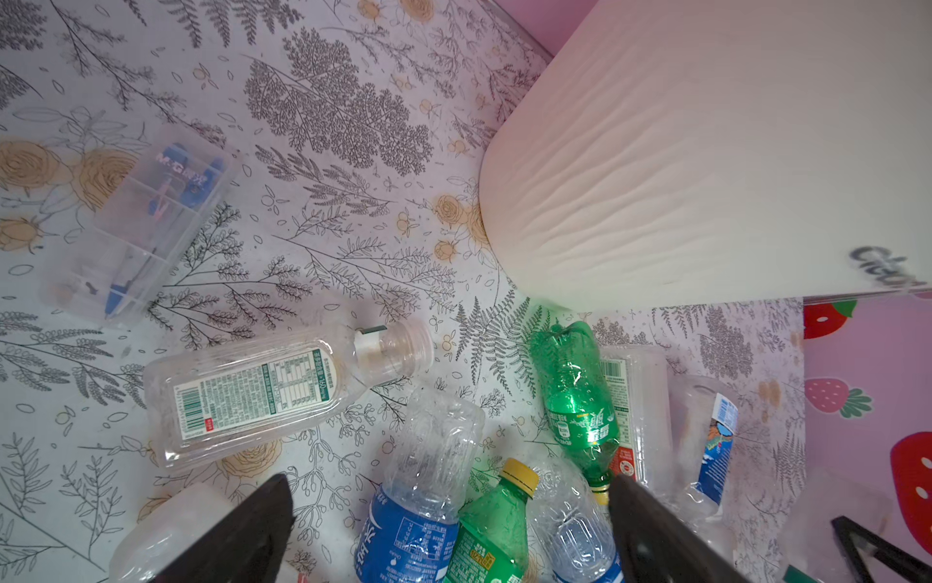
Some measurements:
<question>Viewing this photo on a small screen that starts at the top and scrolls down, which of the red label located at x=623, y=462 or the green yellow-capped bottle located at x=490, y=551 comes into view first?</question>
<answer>the red label</answer>
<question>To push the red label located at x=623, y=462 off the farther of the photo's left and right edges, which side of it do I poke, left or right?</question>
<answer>right</answer>
